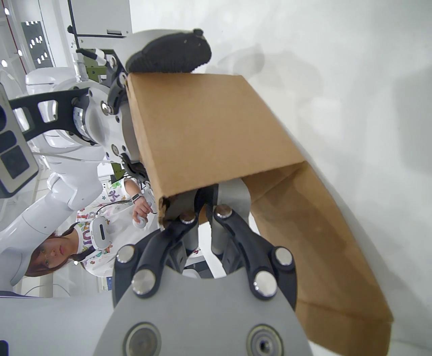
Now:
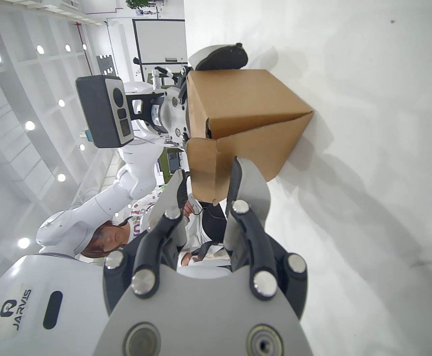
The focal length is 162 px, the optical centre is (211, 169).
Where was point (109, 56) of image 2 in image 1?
[38, 22]
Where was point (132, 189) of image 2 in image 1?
[71, 200]
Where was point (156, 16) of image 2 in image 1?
out of view
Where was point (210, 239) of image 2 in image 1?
hidden
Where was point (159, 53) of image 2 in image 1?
[99, 23]
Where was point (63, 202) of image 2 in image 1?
out of view
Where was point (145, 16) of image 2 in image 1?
out of view
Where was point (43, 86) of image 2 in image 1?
out of view
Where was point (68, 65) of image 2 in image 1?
out of view
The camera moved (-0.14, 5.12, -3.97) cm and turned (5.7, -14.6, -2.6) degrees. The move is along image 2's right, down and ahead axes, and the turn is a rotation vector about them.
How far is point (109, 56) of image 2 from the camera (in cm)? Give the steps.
In image 1: (38, 22)
Lens distortion: too large to triangulate
Depth by eye ≈ 542.3 cm
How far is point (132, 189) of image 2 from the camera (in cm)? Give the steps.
In image 1: (71, 200)
Lens distortion: too large to triangulate
Depth by eye ≈ 52.4 cm
